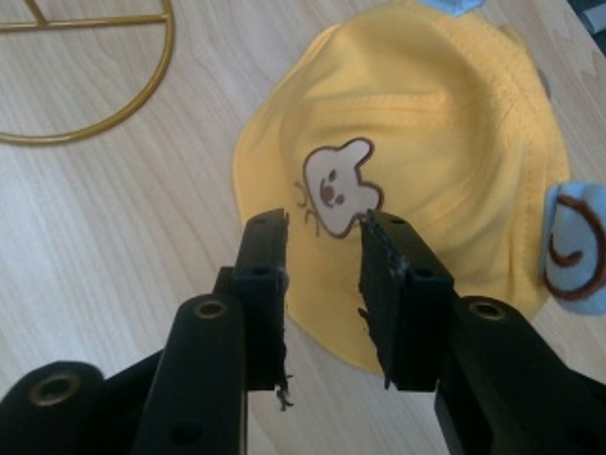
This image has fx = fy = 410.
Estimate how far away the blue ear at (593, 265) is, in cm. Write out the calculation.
Physical size ≈ 4.2 cm
Edge pixels: (593, 184), (593, 313)
Size in pixels = 313 - 184 = 129 px
Distance = focal length * physical size / size in pixels = 410 * 4.2 / 129 = 13.3 cm
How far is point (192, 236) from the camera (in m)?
0.24
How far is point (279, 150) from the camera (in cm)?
22.3
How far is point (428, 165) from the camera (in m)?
0.16
